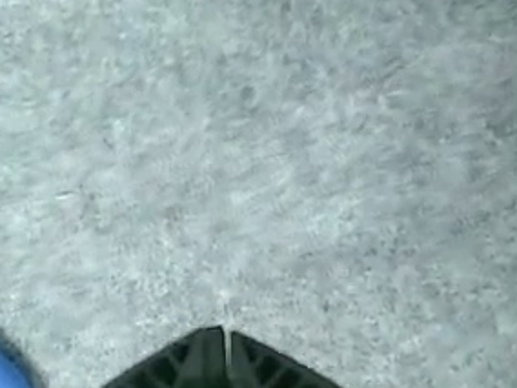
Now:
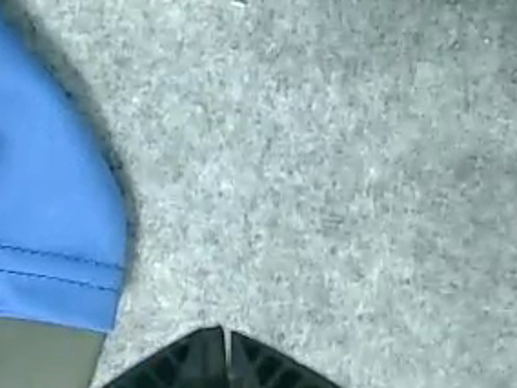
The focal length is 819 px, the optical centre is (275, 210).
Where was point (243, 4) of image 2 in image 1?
[66, 196]
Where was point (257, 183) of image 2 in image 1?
[133, 333]
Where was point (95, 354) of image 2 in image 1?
out of view
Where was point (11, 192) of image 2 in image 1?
out of view
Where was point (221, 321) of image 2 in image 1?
out of view
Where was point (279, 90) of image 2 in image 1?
[123, 252]
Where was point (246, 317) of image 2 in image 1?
out of view
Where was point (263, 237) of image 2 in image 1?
hidden
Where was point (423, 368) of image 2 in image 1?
out of view
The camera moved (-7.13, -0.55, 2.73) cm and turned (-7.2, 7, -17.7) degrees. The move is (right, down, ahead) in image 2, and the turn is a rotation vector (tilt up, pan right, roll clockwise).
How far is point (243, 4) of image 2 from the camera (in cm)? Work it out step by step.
In image 1: (66, 196)
Lens distortion: small
Without the rotation = (66, 196) rotated by (7.2, -7, 17.7) degrees = (-16, 9)
Shift in x = -16 − 243 = -259 px
Pixels from centre = -16 − 275 = -291 px
Depth = (focal length × move right − pixels from centre × move ahead) ÷ shift = (819 × (-7.13) − (-291) × 2.73) ÷ (-259) = (-5839.47 − (-794.43)) ÷ (-259) = -5045.04 ÷ (-259) = 19.5 cm
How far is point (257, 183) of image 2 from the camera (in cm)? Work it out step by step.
In image 1: (133, 333)
Lens distortion: small
Without the rotation = (133, 333) rotated by (7.2, -7, 17.7) degrees = (14, 167)
Shift in x = 14 − 257 = -243 px
Pixels from centre = 14 − 275 = -261 px
Depth = (focal length × move right − pixels from centre × move ahead) ÷ shift = (819 × (-7.13) − (-261) × 2.73) ÷ (-243) = (-5839.47 − (-712.53)) ÷ (-243) = -5126.94 ÷ (-243) = 21.1 cm
